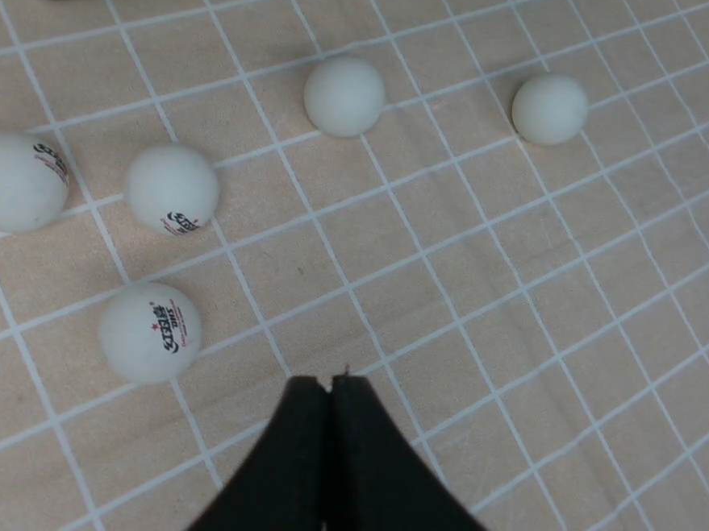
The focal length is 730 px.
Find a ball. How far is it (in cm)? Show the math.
Location: (12, 173)
Endpoints: (13, 132), (13, 232)
Size in pixels = 232 - 132 = 100 px
Actual size ≈ 3.9 cm
Depth = focal length · actual size / size in pixels = 730 · 3.9 / 100 = 28.5 cm
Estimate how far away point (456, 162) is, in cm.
40.6
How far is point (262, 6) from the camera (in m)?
0.388
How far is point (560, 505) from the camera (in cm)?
36.5
